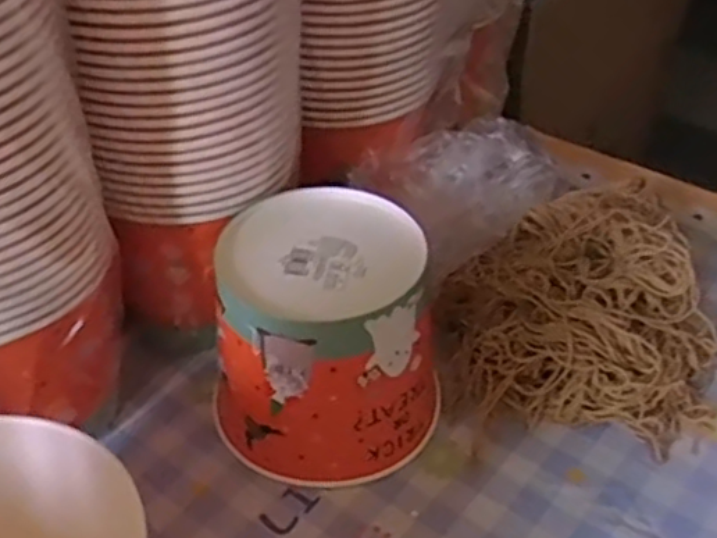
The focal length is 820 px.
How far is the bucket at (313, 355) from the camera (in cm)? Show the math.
Edge pixels: (327, 186), (327, 487)
Real size: about 19.8 cm
Size in pixels = 487 - 186 = 301 px
Distance = focal length * real size / size in pixels = 820 * 19.8 / 301 = 53.9 cm
